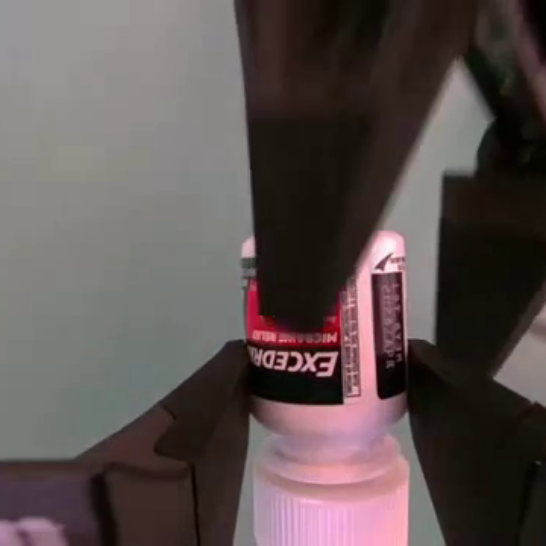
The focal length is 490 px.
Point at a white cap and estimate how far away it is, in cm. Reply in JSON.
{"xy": [329, 495], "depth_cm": 9.0}
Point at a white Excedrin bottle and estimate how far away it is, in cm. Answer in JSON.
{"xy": [326, 373], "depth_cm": 8.8}
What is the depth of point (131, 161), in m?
0.208
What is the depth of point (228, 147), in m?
0.240
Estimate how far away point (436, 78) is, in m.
0.065
